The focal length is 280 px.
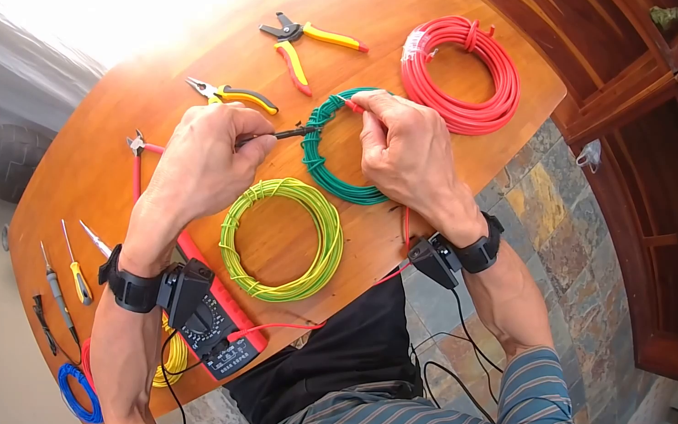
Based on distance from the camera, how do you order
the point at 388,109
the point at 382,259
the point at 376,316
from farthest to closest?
1. the point at 376,316
2. the point at 382,259
3. the point at 388,109

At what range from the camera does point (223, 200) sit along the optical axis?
0.666ft

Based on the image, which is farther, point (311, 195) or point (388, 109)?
point (311, 195)

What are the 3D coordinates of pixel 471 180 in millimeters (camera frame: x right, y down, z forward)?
(166, -39, 320)

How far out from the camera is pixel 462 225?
9.32 inches

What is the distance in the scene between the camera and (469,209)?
0.243m

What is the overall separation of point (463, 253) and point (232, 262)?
24.5 cm

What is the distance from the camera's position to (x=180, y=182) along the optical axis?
176 millimetres

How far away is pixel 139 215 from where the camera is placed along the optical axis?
0.171 metres

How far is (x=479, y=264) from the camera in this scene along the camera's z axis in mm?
250

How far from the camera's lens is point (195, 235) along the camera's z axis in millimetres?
318

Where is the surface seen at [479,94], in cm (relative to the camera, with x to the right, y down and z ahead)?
(19.9, -16.2, 33.0)

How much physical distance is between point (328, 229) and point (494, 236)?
0.573ft

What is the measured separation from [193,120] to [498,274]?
312mm

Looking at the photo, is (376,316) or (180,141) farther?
(376,316)

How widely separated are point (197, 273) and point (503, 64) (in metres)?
0.438

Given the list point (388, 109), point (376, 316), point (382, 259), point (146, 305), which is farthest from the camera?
point (376, 316)

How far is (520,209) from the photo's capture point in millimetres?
1037

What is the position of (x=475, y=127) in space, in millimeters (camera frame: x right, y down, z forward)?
(173, -105, 312)

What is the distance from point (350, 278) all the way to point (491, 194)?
0.978 m

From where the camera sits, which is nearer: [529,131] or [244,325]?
[244,325]

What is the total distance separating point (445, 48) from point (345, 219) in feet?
0.940

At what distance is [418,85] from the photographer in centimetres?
30.5
